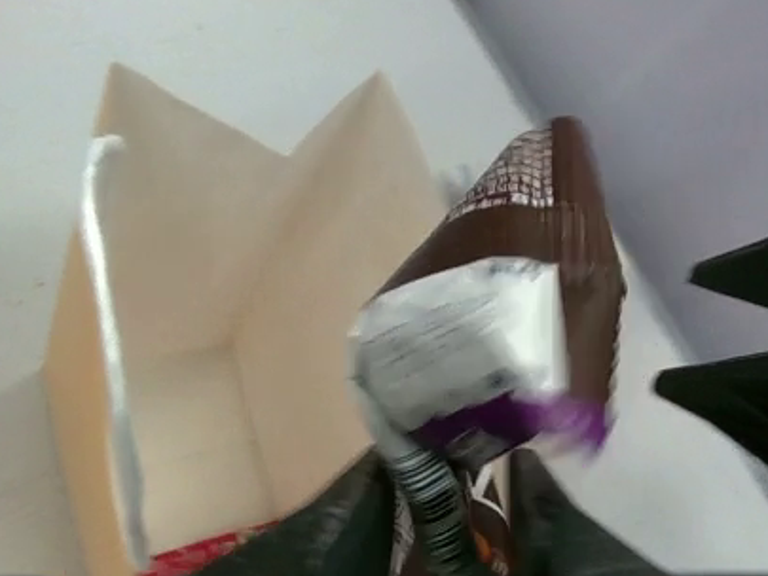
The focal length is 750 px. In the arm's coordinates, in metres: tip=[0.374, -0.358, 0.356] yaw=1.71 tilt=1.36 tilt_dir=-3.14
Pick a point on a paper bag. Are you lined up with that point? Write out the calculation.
Paper bag: pixel (228, 258)
Where the gripper would land if lowered vertically: (450, 464)
Error right in the picture ~ -0.022 m
Error up in the picture ~ 0.141 m
Picture right, in the arm's axes = (cos(yaw), sin(yaw)) = (cos(1.71), sin(1.71)) = (-0.139, 0.990)
Picture up, in the arm's axes = (-sin(yaw), cos(yaw)) = (-0.990, -0.139)
Move = error right * picture right + error up * picture up = -0.022 * (-0.139, 0.990) + 0.141 * (-0.990, -0.139) = (-0.137, -0.041) m
New position = tip + move = (0.374, -0.358) + (-0.137, -0.041) = (0.237, -0.399) m
Length of the move = sqrt((-0.137)**2 + (-0.041)**2) = 0.143 m
Lined up (within 0.02 m)? 0.143 >= 0.02, so no
